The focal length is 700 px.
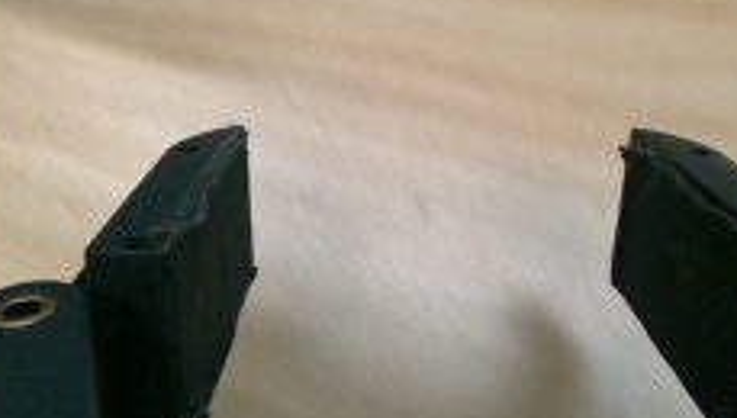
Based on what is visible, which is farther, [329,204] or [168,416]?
[329,204]

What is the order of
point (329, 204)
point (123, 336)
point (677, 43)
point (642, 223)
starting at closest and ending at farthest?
1. point (123, 336)
2. point (642, 223)
3. point (329, 204)
4. point (677, 43)

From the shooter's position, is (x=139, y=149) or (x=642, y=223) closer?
(x=642, y=223)

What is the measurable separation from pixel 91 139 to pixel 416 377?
0.237 ft

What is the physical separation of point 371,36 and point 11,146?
71mm

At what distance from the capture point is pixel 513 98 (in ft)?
0.451

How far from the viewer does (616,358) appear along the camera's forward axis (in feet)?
0.380

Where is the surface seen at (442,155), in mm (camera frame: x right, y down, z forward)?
(14, -10, 131)

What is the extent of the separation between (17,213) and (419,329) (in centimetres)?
7.2

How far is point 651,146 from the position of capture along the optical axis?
9.0cm

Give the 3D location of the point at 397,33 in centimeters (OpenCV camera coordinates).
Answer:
(0.6, -3.6, 14.3)

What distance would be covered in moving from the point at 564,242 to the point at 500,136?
24mm

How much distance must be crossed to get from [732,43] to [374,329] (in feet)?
0.326

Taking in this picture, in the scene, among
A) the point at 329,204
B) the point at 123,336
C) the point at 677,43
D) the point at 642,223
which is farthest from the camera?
the point at 677,43

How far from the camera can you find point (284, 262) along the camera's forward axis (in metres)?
0.120

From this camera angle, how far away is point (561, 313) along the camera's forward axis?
0.389 ft

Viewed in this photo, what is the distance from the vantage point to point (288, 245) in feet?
0.398

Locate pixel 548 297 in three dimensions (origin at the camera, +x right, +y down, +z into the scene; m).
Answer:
(0.031, 0.015, 0.120)

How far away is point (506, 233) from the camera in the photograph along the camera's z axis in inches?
4.90

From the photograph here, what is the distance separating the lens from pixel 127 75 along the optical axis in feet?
0.443

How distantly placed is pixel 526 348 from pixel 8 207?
91 mm

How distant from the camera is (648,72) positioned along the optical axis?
0.465 feet

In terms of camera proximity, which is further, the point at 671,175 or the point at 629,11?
the point at 629,11
